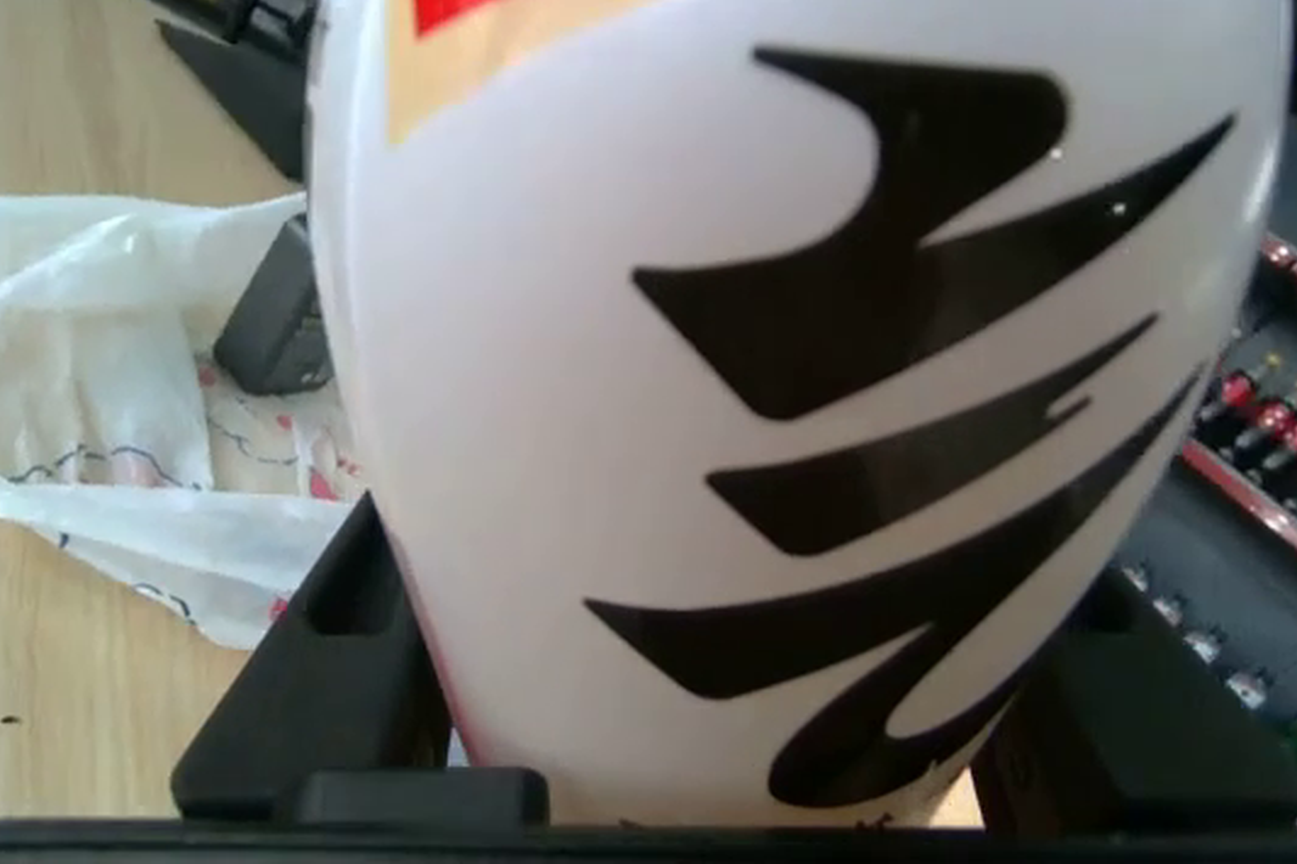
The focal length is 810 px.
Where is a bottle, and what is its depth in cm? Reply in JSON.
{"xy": [833, 402], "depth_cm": 5.2}
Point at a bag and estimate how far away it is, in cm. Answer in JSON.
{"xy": [54, 402], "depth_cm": 34.0}
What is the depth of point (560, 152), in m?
0.046
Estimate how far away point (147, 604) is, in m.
0.308
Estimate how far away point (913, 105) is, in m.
0.045
